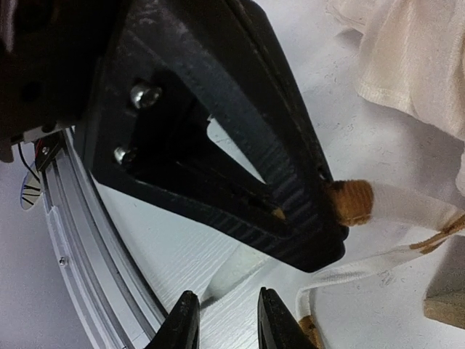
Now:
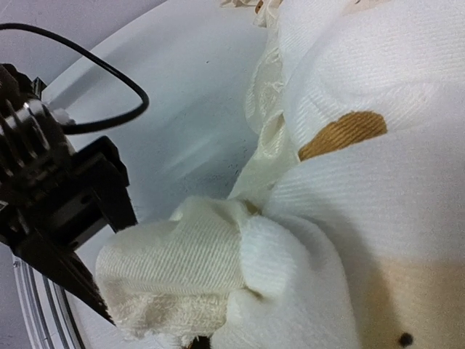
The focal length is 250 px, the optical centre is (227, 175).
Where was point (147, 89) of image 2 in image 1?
hidden
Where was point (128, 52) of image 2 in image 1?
hidden
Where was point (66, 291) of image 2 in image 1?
[145, 274]
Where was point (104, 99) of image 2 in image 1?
hidden
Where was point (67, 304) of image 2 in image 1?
[150, 290]
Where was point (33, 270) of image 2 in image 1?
[90, 260]
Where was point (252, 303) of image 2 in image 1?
moved
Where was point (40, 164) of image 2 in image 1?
moved
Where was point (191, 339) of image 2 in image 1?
moved
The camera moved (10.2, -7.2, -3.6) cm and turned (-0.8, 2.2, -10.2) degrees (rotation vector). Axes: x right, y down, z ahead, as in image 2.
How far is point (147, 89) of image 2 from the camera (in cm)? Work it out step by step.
In image 1: hidden, so can't triangulate
Estimated depth: about 35.7 cm
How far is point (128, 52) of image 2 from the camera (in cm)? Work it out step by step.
In image 1: hidden, so can't triangulate
Estimated depth: about 43.7 cm
